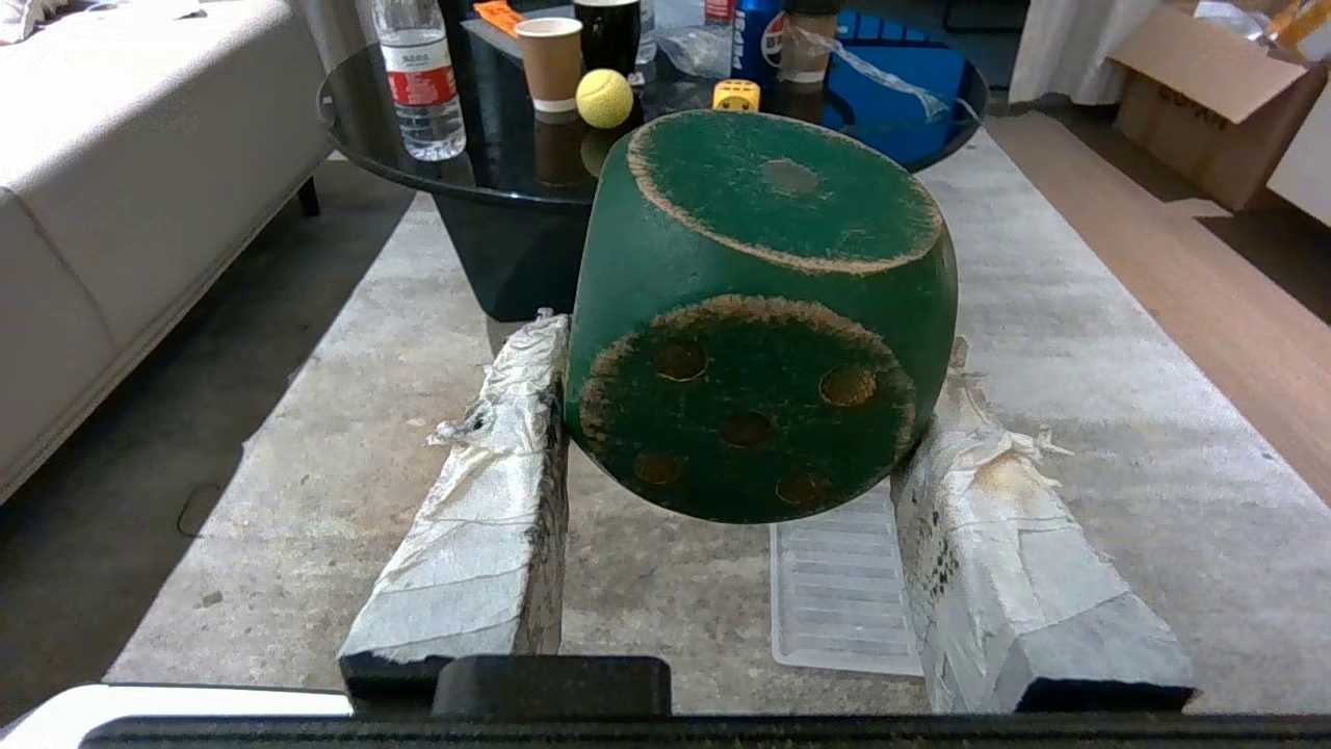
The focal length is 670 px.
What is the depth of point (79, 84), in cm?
94.9
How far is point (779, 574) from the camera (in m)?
0.828
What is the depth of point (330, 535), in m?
0.882
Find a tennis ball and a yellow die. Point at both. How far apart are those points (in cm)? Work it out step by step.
Tennis ball: at (603, 86), depth ≈ 74.7 cm
Yellow die: at (736, 92), depth ≈ 74.9 cm
Gap across the image ≈ 14.9 cm
Depth gap = 74.9 − 74.7 = 0.2 cm
Distance = √(gap across the image² + depth gap²) = √(14.9² + 0.2²) = 14.9 cm
